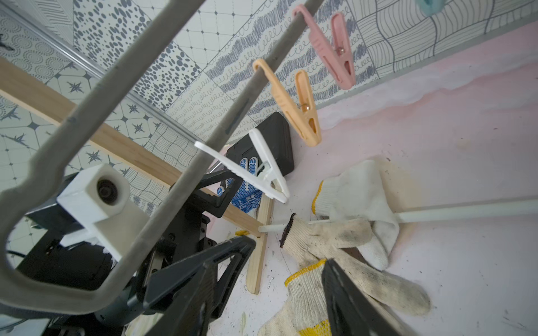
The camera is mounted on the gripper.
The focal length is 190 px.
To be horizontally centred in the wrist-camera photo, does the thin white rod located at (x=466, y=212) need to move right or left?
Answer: left
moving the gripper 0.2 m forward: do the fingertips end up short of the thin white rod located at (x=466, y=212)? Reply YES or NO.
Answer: NO.
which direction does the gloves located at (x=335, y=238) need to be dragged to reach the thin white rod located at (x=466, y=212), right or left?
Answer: right
